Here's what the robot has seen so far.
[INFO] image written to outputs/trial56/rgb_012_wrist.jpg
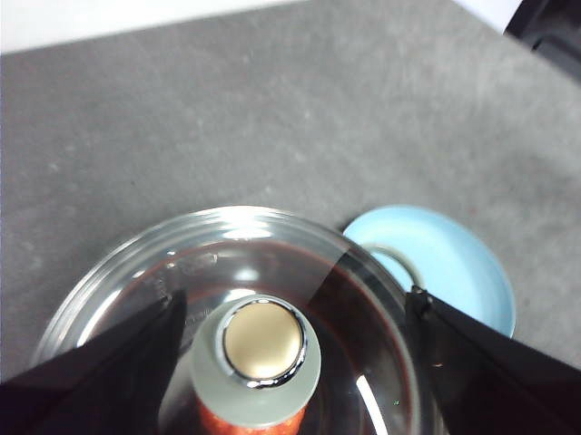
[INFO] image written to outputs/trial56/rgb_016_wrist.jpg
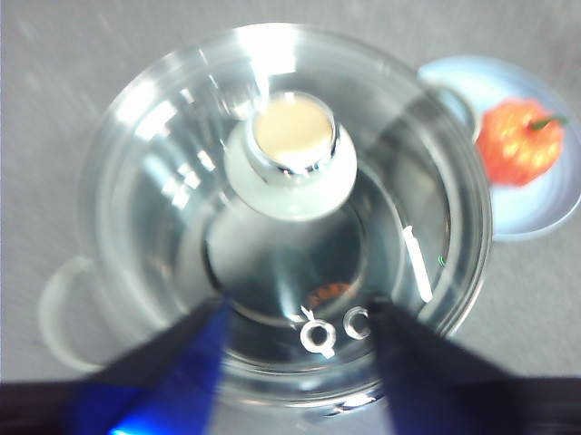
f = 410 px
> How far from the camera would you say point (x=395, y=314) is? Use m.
Around 0.092 meters
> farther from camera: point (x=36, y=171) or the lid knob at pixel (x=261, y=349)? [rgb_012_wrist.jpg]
Point (x=36, y=171)
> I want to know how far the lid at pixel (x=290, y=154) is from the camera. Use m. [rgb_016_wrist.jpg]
Around 0.196 meters
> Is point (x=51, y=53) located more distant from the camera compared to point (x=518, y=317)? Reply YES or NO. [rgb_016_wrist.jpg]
YES
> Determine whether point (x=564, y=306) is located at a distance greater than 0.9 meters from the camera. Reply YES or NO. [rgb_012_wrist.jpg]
NO
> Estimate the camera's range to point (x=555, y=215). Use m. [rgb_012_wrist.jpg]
Around 0.569 meters
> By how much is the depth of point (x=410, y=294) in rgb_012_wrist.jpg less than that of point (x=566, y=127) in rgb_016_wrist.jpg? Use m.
0.298 meters
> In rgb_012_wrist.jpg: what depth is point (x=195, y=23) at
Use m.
Around 0.679 meters
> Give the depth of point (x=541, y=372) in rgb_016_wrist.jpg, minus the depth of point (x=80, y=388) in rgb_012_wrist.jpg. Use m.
0.270 meters
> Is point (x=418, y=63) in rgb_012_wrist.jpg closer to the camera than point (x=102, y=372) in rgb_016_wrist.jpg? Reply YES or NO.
NO
